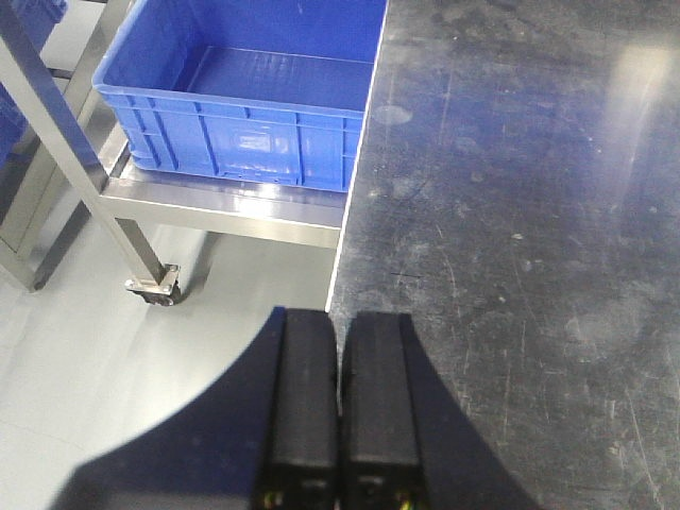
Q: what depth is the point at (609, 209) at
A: Somewhere near 30.0 centimetres.
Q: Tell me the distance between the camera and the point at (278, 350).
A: 10.2 centimetres or so.
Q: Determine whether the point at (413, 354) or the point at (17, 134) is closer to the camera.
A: Looks like the point at (413, 354).
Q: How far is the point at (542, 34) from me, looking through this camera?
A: Depth: 38.5 centimetres.
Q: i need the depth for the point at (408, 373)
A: 9.9 centimetres.
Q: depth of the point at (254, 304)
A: That's 118.1 centimetres.
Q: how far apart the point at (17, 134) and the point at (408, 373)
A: It comes to 126.7 centimetres.
